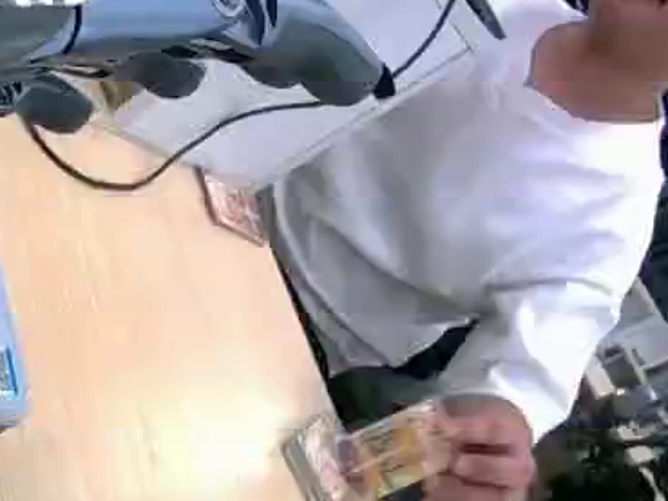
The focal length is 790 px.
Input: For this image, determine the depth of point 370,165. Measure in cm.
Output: 86.9 centimeters.
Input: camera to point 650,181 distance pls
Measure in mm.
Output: 824 millimeters.
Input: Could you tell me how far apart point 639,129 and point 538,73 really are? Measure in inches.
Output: 4.2 inches.
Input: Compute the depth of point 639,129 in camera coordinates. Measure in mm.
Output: 818 millimeters.
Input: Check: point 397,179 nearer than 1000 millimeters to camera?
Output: Yes.
